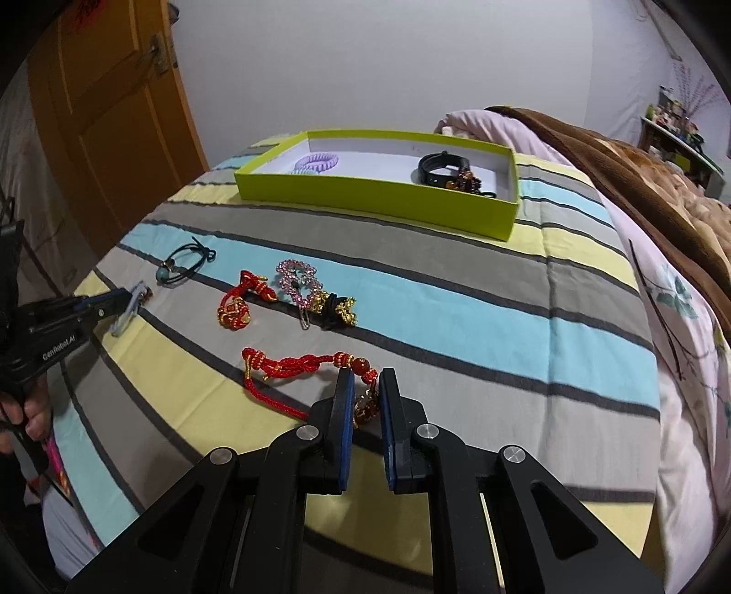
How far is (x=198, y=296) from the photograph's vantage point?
18.8 cm

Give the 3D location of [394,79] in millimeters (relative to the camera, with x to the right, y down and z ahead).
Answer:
(139, -1011, 945)

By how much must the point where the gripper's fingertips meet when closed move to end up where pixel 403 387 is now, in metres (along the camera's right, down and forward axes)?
(0.018, 0.003, 0.003)

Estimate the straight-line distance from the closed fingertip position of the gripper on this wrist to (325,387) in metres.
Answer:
0.021

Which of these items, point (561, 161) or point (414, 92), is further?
point (414, 92)

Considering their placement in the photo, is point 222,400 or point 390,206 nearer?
point 222,400

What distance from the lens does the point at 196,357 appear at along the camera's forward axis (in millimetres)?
154

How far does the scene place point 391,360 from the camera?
142 millimetres

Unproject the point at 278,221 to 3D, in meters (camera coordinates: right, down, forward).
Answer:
(-0.078, -0.078, 0.241)

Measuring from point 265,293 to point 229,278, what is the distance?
1.88 inches

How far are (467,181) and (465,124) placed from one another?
49.2cm

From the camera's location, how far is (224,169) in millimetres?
376

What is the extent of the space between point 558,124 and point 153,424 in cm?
84.6

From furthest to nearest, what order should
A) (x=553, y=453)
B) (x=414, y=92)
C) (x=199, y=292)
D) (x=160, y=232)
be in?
(x=414, y=92), (x=160, y=232), (x=199, y=292), (x=553, y=453)

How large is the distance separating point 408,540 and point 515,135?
0.632 metres

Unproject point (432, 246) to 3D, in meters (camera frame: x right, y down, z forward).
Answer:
(0.050, -0.044, 0.196)

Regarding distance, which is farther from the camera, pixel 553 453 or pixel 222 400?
pixel 222 400

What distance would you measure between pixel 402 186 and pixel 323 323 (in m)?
0.119

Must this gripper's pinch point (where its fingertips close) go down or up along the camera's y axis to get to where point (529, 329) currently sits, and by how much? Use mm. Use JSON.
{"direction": "up", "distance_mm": 23}

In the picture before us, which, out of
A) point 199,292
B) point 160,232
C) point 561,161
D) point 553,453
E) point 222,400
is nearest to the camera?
point 553,453

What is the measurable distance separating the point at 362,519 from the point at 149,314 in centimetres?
21.5

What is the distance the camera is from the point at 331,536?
0.088 meters

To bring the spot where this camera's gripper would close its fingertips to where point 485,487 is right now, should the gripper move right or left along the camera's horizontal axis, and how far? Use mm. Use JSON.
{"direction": "right", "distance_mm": 31}

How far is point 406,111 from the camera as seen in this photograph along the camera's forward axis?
3.506 feet

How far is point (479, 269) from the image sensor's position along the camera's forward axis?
0.177 m

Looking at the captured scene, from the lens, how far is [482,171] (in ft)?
0.915

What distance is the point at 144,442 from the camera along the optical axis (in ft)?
0.374
